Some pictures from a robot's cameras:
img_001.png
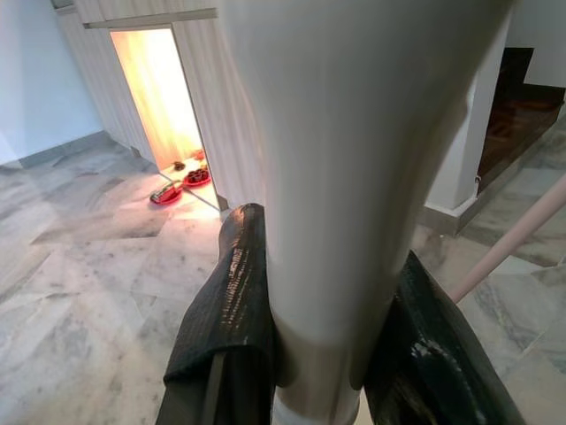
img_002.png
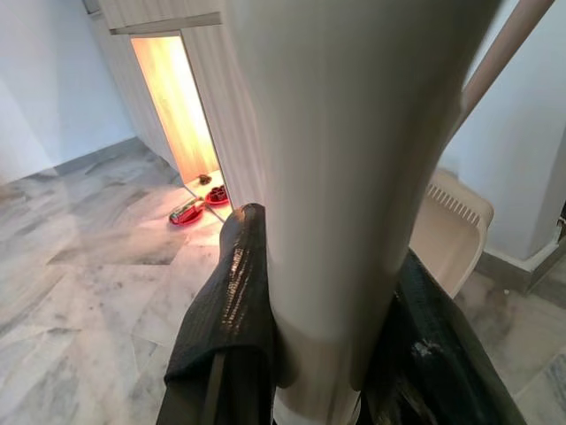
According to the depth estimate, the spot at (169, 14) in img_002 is 1.023 meters from the camera.
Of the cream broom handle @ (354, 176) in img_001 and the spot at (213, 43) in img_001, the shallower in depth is the cream broom handle @ (354, 176) in img_001.
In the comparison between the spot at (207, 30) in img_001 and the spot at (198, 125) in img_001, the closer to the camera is the spot at (207, 30) in img_001.
